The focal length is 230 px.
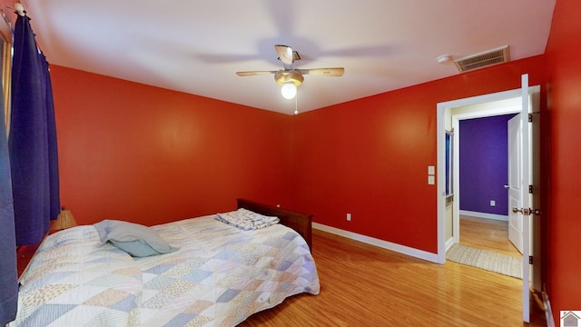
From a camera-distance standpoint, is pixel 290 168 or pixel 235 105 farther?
pixel 290 168

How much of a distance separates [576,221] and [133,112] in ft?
13.8

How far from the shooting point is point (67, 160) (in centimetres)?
261

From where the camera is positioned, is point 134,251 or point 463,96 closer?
point 134,251

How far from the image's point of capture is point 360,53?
7.52 feet

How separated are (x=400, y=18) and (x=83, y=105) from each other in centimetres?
349

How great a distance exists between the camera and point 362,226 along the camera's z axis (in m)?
3.82

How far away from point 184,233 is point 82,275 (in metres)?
1.04

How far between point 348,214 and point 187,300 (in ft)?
9.94

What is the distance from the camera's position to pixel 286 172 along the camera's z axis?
195 inches

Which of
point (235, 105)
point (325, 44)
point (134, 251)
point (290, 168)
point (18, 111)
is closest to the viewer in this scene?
point (18, 111)

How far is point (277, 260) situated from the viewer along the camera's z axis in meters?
2.05

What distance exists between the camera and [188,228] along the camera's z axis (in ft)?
7.85

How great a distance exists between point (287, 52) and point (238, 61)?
799 mm

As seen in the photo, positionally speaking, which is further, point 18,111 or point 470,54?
point 470,54

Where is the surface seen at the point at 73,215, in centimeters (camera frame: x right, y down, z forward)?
(-250, 60, 260)

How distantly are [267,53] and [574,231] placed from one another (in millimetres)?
2533

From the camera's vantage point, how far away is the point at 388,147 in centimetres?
349

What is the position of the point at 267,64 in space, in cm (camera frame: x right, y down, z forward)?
(-26, -110, 250)

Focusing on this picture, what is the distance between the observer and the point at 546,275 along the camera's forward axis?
2162 mm

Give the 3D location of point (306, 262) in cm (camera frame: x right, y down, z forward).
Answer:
(16, 98, 224)

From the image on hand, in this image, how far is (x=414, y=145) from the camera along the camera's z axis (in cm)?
324

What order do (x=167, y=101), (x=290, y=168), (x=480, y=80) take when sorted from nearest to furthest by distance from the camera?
(x=480, y=80) → (x=167, y=101) → (x=290, y=168)
